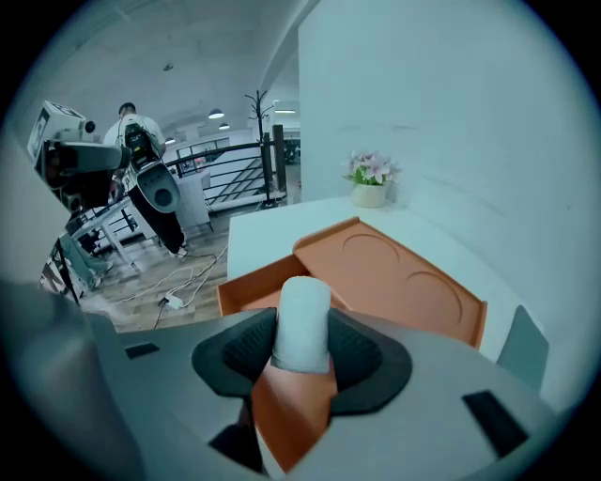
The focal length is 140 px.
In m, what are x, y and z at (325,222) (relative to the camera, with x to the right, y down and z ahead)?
(0.069, -0.050, 0.407)

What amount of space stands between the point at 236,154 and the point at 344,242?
9.767ft

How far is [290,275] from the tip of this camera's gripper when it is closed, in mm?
118

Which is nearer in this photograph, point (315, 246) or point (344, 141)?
point (315, 246)

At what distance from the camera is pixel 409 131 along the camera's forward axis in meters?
0.357

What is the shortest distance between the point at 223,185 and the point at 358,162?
104.83 inches

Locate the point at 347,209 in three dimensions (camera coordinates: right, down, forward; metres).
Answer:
(0.161, -0.106, 0.475)

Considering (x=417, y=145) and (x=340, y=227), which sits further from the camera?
(x=417, y=145)

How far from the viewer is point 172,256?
1.368 m

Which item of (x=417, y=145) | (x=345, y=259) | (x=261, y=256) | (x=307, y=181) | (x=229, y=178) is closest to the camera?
(x=345, y=259)

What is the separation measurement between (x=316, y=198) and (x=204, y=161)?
2.367 m

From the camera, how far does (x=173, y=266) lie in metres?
1.253

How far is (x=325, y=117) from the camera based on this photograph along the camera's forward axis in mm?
767

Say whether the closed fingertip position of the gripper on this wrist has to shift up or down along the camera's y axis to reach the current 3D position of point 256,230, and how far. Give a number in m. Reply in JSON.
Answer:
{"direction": "up", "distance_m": 0.077}

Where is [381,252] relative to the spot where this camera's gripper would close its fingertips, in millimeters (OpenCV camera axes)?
(125, -34, 87)

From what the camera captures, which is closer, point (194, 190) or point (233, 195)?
point (194, 190)

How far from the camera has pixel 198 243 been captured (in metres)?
1.588

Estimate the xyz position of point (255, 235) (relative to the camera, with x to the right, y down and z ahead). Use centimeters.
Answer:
(-12.0, -1.0, 36.2)

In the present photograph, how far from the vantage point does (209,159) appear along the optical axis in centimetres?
215.5

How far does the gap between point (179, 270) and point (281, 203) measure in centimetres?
188.5

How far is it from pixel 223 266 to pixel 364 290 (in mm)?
1439

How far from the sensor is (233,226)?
0.397m

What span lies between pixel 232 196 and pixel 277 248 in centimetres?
272.0

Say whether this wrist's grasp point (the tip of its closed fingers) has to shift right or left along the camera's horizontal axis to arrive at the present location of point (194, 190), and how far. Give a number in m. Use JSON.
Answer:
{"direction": "left", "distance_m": 1.253}

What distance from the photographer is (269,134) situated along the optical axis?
216.3 centimetres

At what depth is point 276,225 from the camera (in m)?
0.397

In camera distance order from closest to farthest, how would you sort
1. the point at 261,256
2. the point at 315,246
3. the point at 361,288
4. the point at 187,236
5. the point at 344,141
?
1. the point at 361,288
2. the point at 315,246
3. the point at 261,256
4. the point at 344,141
5. the point at 187,236
